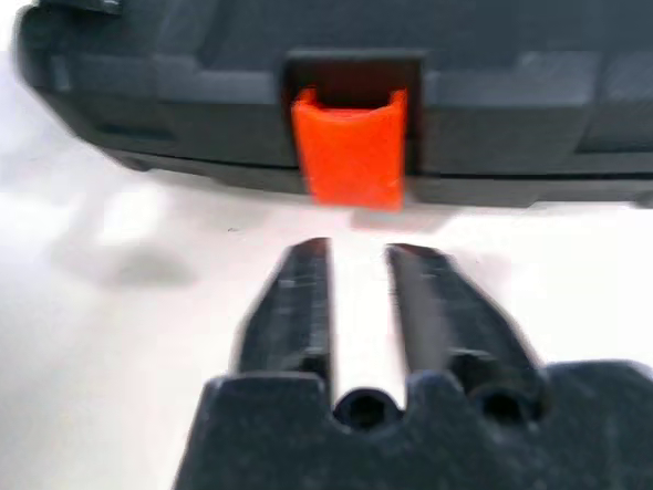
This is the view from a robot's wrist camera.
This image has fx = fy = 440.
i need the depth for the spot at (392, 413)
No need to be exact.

2 inches

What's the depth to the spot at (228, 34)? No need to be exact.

4 inches

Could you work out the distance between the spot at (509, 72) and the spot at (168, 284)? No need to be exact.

5 inches

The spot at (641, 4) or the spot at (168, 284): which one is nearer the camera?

The spot at (641, 4)

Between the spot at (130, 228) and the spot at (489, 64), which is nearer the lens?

The spot at (489, 64)

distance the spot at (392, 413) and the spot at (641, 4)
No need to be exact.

4 inches

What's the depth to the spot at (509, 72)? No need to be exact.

4 inches

